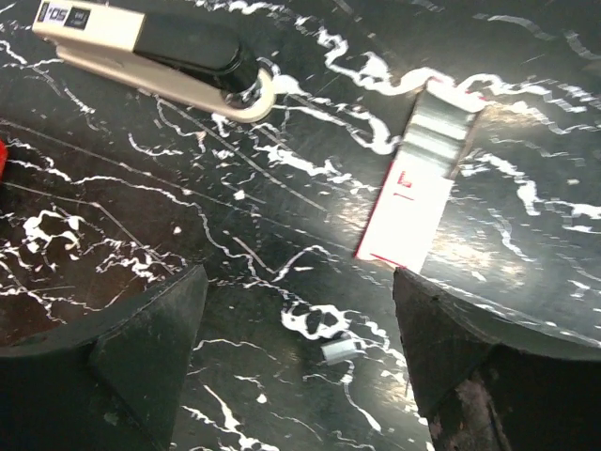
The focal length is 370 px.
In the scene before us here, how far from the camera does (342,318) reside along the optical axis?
0.791ft

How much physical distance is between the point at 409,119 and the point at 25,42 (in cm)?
27.5

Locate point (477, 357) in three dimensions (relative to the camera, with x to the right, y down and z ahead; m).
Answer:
(0.037, 0.027, 0.077)

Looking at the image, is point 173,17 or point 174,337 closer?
point 174,337

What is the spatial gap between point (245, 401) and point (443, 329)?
0.188 metres

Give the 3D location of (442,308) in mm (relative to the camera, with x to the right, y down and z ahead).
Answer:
(38, 22, 98)

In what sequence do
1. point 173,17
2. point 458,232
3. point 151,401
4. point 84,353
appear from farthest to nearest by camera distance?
point 458,232 → point 173,17 → point 151,401 → point 84,353

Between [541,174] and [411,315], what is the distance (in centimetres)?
17.9

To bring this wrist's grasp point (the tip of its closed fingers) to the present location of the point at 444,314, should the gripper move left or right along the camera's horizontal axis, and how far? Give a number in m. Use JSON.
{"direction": "right", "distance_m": 0.039}

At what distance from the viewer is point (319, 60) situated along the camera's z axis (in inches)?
9.70

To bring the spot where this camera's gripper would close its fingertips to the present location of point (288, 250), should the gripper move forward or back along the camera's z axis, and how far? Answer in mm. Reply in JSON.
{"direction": "forward", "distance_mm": 95}

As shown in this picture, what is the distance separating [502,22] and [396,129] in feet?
0.330

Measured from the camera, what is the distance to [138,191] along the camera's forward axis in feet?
0.821

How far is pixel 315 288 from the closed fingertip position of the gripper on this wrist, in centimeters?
9.6

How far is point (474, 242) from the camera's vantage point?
238 millimetres

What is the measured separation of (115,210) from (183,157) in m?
0.060

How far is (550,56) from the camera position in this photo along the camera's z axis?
239 millimetres

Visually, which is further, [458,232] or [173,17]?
[458,232]

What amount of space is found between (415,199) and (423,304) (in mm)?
131

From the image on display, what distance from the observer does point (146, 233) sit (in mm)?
249

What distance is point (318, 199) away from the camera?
9.60 inches

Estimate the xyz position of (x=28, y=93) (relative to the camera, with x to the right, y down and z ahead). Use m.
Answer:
(-0.193, -0.096, 0.256)

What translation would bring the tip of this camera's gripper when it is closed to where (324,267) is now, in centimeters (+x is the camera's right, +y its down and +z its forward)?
(1.7, 0.6, 9.3)

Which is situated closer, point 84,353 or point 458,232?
point 84,353

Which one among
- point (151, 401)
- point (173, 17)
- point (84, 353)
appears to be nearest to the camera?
point (84, 353)

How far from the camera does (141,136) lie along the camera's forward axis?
251 millimetres

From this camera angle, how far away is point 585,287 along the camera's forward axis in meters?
0.234
